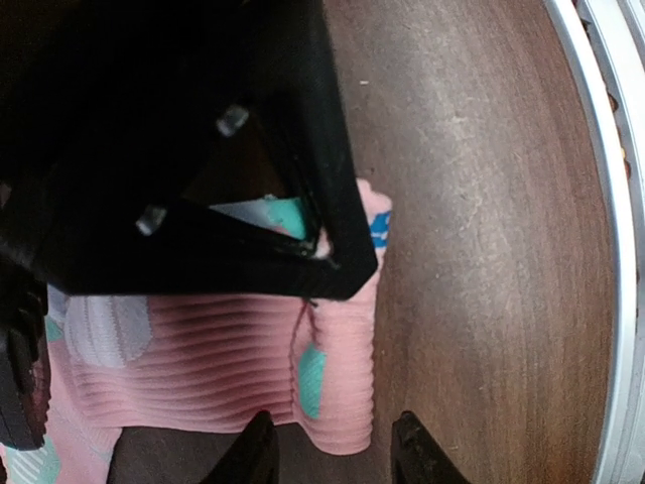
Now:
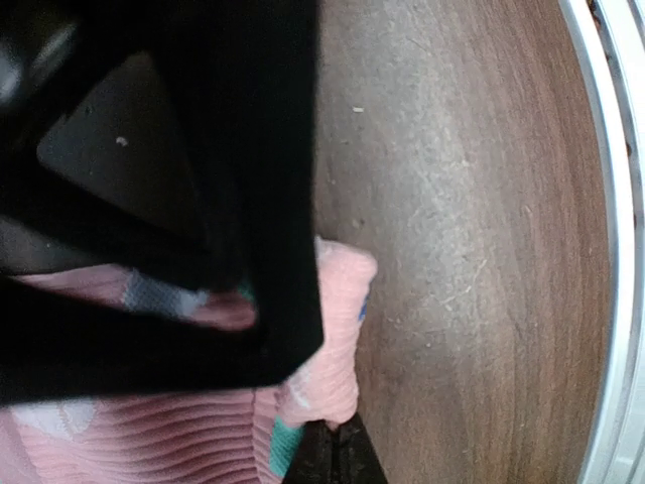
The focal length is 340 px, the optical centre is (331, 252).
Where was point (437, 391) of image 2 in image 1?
[450, 322]
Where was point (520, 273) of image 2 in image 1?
[515, 211]
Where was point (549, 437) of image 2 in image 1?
[565, 380]
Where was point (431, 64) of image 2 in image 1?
[421, 42]
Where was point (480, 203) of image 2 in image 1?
[472, 150]
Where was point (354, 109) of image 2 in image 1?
[361, 82]
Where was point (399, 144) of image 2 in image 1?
[399, 107]
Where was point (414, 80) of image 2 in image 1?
[408, 56]
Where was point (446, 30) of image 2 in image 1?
[433, 14]
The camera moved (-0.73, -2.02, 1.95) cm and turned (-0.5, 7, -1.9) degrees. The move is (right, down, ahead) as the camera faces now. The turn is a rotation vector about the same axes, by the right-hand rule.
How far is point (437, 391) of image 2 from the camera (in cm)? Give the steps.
In image 1: (450, 322)
Lens distortion: too large to triangulate
Depth: about 10.1 cm
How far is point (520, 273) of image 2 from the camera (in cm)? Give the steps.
In image 1: (515, 211)
Lens distortion: too large to triangulate
Depth: about 9.6 cm
